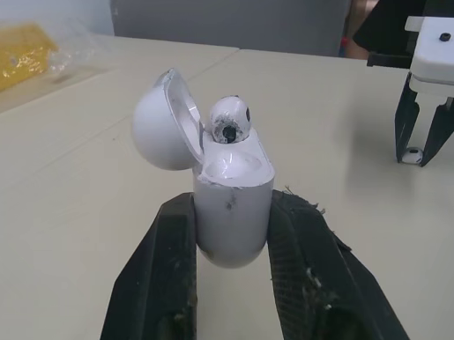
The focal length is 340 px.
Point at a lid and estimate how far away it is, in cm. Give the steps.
Pixel: (166, 121)
Opposite edges: (153, 86), (180, 169)
Apparent span = √((180 − 153)² + (169 − 86)²) = 87 px
Physical span ≈ 2.1 cm
Distance from the camera = focal length × physical span / apparent span = 340 × 2.1 / 87 = 8.2 cm
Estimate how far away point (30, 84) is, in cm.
47.0
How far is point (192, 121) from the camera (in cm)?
8.6
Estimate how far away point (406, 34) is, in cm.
22.7
